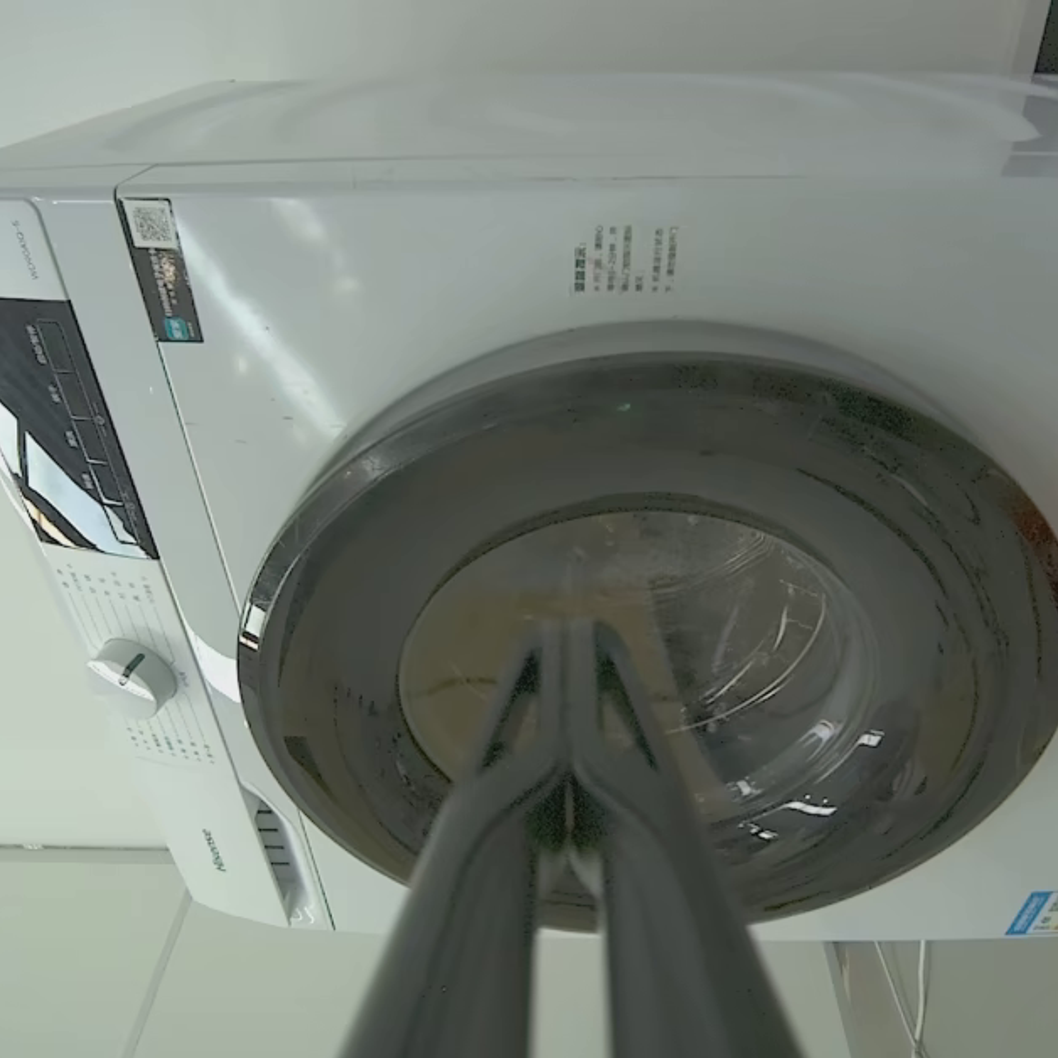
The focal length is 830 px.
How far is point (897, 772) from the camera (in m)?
0.539
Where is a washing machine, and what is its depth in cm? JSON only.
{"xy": [732, 325], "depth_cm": 39.2}
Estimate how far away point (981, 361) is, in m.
0.403
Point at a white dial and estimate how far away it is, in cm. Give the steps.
Location: (132, 676)
Edges: (102, 646), (161, 705)
Size in the image = sqrt((161 - 102)^2 + (705 - 646)^2) = 83 px
Physical size: about 5.3 cm
Depth = focal length * physical size / size in the image = 830 * 5.3 / 83 = 53.0 cm
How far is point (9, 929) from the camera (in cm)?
150.3
